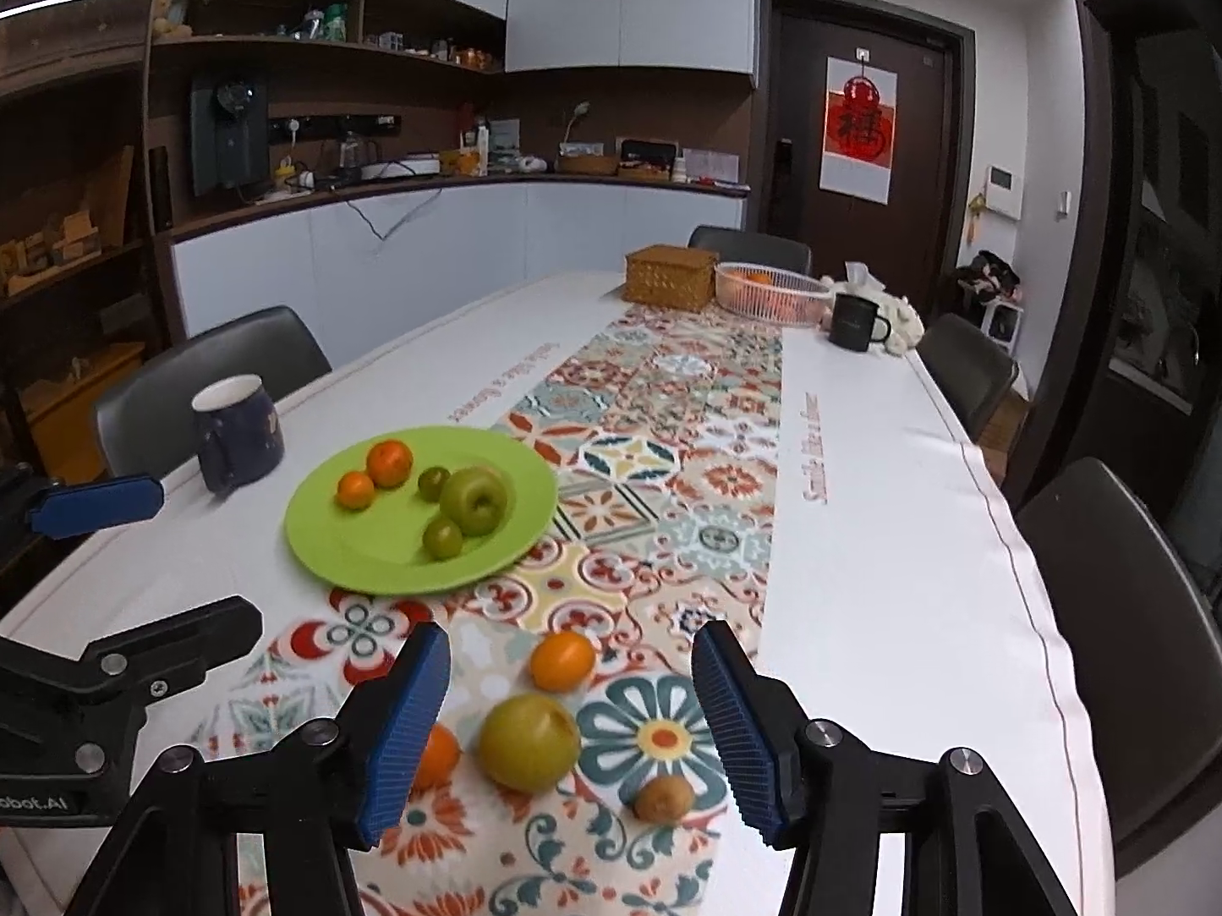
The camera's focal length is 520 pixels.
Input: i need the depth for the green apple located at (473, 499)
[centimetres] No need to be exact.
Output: 36
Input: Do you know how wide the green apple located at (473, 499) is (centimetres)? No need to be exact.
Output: 5
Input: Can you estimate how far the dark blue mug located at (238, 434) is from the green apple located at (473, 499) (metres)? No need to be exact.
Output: 0.25
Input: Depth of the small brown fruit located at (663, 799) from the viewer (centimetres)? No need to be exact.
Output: 20
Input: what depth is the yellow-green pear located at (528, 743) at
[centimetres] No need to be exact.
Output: 21
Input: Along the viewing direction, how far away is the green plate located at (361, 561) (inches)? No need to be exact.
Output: 14
